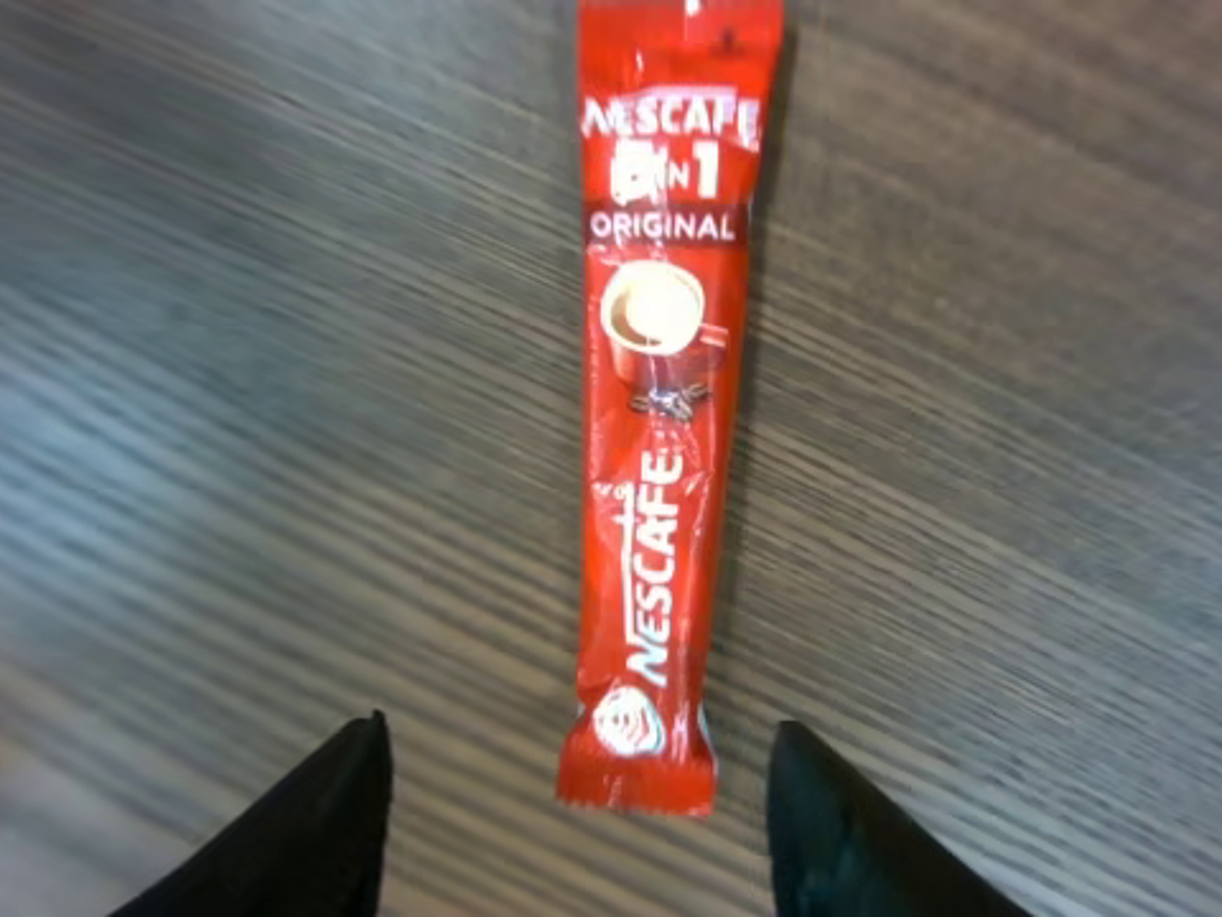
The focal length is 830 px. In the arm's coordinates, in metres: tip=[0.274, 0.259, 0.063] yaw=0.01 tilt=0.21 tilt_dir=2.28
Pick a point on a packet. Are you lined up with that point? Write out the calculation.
Packet: pixel (678, 54)
Where the gripper would land: (625, 554)
Error right in the image: about 0.007 m
Error up in the image: about 0.087 m
Image right, in the arm's axes = (cos(yaw), sin(yaw)) = (cos(0.01), sin(0.01)) = (1.000, 0.010)
Image up, in the arm's axes = (-sin(yaw), cos(yaw)) = (-0.010, 1.000)
Move = error right * image right + error up * image up = 0.007 * (1.000, 0.010) + 0.087 * (-0.010, 1.000) = (0.006, 0.087) m
Goal = tip + move = (0.274, 0.259) + (0.006, 0.087) = (0.280, 0.346) m
Distance to move = sqrt(0.006^2 + 0.087^2) = 0.087 m
Lined up (within 0.02 m)? 0.087 >= 0.02, so no
